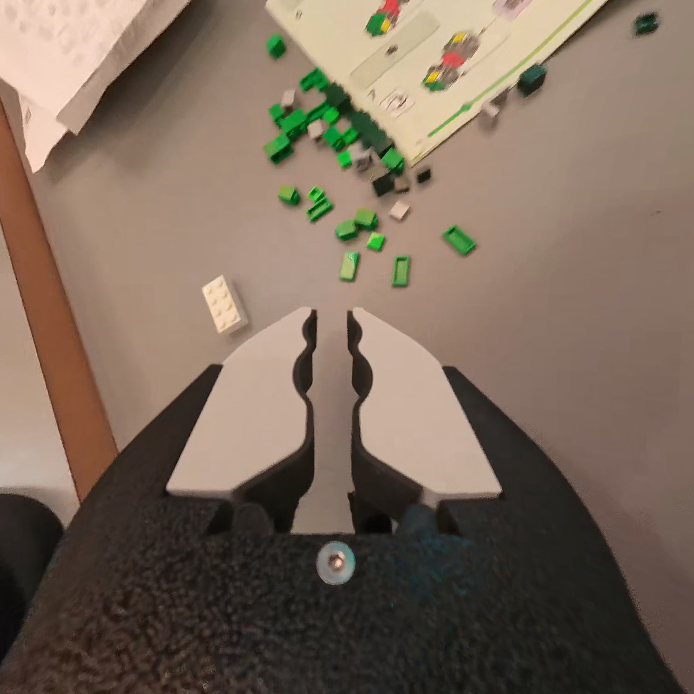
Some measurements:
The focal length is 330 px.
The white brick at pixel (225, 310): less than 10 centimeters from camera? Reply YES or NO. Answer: NO
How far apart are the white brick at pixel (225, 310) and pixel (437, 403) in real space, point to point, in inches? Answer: 5.7 inches
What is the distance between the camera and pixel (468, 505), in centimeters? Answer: 6.4 centimeters
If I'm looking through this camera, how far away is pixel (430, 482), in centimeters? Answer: 6.7 centimeters
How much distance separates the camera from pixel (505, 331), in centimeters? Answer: 15.9 centimeters
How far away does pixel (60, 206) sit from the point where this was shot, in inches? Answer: 10.0 inches
